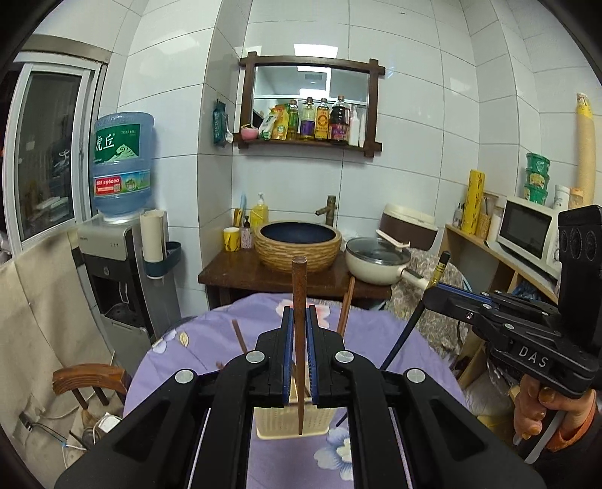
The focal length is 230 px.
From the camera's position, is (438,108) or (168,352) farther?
(438,108)

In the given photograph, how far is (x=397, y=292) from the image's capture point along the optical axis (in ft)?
2.90

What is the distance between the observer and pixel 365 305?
932 millimetres

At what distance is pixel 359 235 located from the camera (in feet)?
4.19

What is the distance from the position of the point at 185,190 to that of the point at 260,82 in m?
0.74

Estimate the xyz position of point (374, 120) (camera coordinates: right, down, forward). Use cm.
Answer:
(38.1, -68.7, 101.5)

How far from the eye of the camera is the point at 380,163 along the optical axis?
1.13 meters

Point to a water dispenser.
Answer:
(120, 278)

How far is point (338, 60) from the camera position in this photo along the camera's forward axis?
88.4 centimetres

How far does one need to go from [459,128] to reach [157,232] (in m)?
1.64

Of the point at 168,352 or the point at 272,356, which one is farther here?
the point at 168,352

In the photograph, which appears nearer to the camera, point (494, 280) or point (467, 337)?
point (494, 280)

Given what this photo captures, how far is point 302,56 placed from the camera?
34.82 inches

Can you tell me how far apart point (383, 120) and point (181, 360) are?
1.35 meters

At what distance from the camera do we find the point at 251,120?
1.05m

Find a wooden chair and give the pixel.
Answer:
(88, 378)

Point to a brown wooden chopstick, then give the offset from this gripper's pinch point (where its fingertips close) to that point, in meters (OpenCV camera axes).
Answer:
(299,297), offset (0.000, -0.011, -0.010)

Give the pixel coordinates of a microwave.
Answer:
(525, 230)

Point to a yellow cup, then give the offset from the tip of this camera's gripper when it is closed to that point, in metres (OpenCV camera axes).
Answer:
[231, 239], offset (-0.345, -0.102, 0.994)

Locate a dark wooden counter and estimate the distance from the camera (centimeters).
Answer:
(241,271), 94.7 centimeters

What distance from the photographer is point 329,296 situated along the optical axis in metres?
0.90

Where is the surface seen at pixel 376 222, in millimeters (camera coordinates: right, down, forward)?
(424, -173, 1247)

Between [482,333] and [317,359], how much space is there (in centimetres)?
11.0
